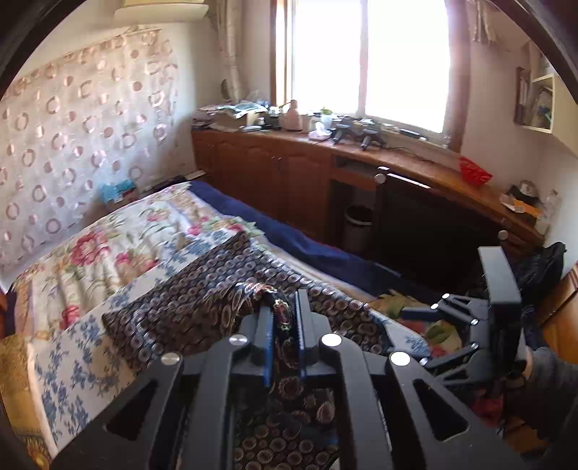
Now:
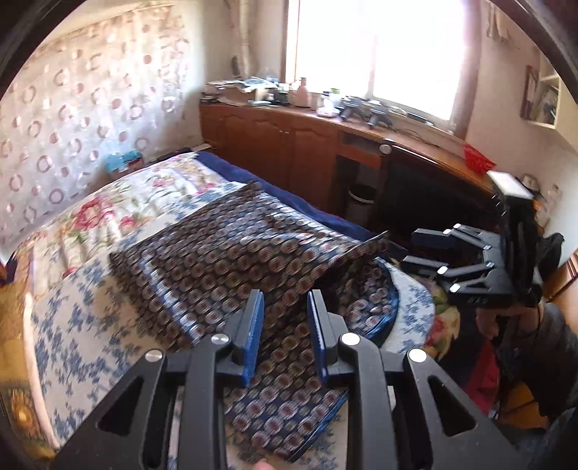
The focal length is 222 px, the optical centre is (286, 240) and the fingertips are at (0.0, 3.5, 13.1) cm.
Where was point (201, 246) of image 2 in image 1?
[191, 309]
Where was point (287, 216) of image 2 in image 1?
[278, 271]
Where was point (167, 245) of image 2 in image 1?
[158, 307]
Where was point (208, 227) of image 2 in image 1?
[198, 287]
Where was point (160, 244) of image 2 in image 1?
[151, 306]
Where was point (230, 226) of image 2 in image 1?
[219, 286]
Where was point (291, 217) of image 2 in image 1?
[282, 272]
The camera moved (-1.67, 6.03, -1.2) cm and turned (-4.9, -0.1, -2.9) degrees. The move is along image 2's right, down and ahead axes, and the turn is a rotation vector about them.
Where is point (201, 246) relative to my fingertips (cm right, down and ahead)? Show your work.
Same point in image 1: (191, 309)
Lens distortion: too large to triangulate
Estimated depth ~ 29.4 cm
Right of the camera ~ -12.0 cm
Down from the camera ~ 0.8 cm
From the fingertips = (right, down, depth) - fingertips = (-12.0, 0.8, 29.4) - (0.0, 3.5, 13.1) = (-12.0, -2.7, 16.3) cm
Between the fingers? no
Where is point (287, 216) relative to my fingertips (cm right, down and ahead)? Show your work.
Same point in image 1: (278, 271)
Lens distortion: small
With the camera's turn undone = (278, 271) rotated by (4.9, 0.1, 2.9) degrees = (277, 251)
Parallax in y = 251 - 216 = 35 px
Pixels from centre = 251 - 240 = 11 px
Depth = (focal length * move down - pixels from centre * move ahead) / parallax = (222 * 6.03 - 11 * (-1.2)) / 35 = (1338.66 - (-13.2)) / 35 = 1351.86 / 35 = 38.6 cm
Right of the camera = (x - centre x) * depth / focal length = (287 - 286) * 38.6 / 222 = 0.2 cm
Down from the camera = (y - centre y) * depth / focal length = (216 - 240) * 38.6 / 222 = -4.2 cm
From the fingertips = (right, down, depth) - fingertips = (0.2, -4.2, 38.6) - (0.0, 3.5, 13.1) = (0.2, -7.7, 25.5) cm
Between the fingers? no
